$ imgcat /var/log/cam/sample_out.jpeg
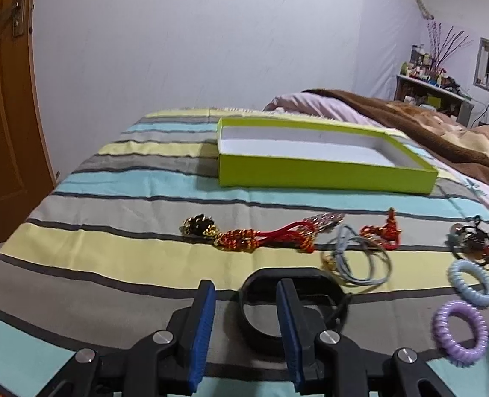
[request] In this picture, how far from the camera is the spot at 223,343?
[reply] 122 millimetres
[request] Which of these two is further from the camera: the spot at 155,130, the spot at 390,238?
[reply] the spot at 155,130
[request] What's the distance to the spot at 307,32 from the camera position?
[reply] 1397 millimetres
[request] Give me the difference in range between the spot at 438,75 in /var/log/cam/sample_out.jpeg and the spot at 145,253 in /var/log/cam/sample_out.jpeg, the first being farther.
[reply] 1703 millimetres
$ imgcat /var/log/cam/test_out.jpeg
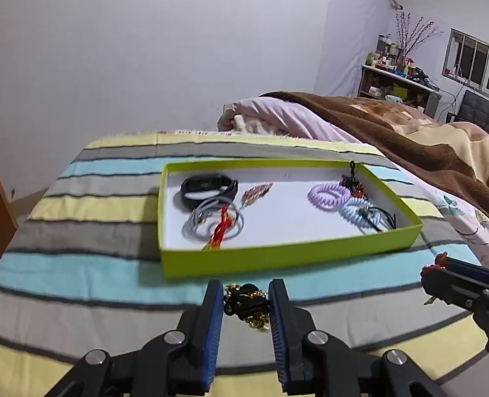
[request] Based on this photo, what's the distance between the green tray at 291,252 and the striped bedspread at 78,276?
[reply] 187 millimetres
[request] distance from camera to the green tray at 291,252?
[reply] 212 millimetres
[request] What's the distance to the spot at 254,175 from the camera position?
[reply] 338 millimetres
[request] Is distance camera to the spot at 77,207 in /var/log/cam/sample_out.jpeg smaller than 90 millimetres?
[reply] no
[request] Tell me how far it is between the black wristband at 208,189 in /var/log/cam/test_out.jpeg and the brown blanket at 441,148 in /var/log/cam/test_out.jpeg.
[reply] 735 millimetres
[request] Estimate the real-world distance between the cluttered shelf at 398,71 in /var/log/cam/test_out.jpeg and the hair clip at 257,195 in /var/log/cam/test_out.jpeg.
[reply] 2584 millimetres
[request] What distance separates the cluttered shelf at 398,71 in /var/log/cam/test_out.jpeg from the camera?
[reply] 2021 millimetres
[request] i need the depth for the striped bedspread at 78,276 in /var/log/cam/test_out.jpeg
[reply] 188 millimetres
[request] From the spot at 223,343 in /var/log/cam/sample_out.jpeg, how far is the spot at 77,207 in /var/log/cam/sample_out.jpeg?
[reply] 192 millimetres
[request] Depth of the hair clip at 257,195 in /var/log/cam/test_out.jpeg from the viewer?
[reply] 313 millimetres
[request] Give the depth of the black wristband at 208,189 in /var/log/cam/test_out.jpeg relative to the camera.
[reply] 312 millimetres
